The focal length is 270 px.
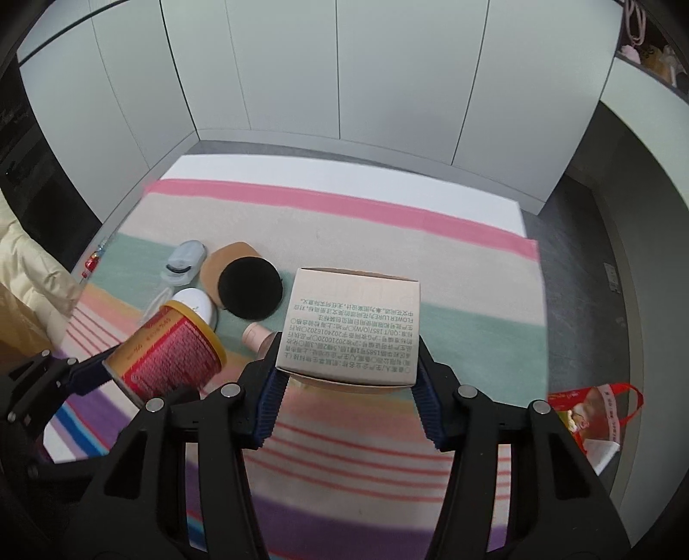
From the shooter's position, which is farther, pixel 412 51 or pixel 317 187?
pixel 412 51

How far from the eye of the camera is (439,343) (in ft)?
0.674

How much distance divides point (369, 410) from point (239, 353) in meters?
0.116

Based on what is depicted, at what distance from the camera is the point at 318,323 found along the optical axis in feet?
0.312

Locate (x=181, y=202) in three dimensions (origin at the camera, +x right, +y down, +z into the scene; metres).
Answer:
(-0.224, -0.094, 0.303)

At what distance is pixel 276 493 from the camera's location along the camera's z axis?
142 millimetres

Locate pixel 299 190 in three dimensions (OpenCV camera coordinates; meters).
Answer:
(-0.054, -0.097, 0.304)

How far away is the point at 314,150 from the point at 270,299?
42.16 inches

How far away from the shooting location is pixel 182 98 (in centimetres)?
100.1

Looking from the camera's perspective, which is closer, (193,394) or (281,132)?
(193,394)

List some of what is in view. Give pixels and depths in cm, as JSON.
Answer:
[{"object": "striped cloth", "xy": [452, 266], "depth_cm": 24.5}, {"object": "can", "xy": [168, 353], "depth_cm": 10.9}]

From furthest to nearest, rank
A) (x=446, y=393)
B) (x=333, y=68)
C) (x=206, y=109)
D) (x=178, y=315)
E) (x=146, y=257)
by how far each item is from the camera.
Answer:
(x=206, y=109), (x=333, y=68), (x=146, y=257), (x=178, y=315), (x=446, y=393)

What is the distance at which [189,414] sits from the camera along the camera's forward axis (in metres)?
0.066

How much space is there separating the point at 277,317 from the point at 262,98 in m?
1.116

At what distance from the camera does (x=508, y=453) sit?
0.490ft

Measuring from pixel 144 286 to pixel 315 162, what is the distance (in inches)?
10.47

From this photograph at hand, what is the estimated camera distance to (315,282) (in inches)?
4.04

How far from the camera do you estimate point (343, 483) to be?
0.149 metres
